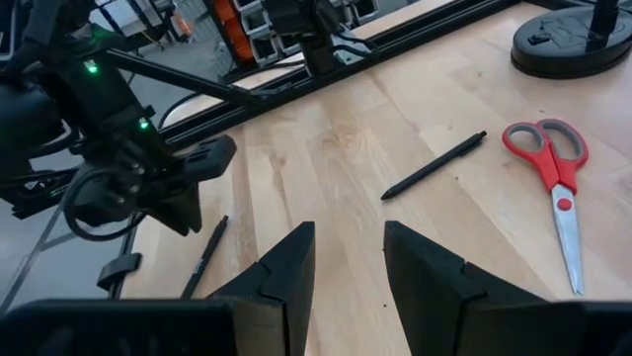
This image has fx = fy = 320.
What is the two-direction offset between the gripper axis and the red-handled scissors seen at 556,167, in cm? You'd move 21.9 cm to the right and 4.0 cm down.
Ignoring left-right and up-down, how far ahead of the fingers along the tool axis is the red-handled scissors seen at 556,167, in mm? Around 194 mm forward.
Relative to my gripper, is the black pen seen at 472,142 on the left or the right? For the black pen seen at 472,142, it's right.
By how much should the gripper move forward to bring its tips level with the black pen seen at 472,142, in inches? Close to 10.2 in.
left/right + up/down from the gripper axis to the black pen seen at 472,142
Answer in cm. The alignment correction needed for the black pen seen at 472,142 in the gripper's own frame is 16.6 cm to the right and 3.2 cm down.
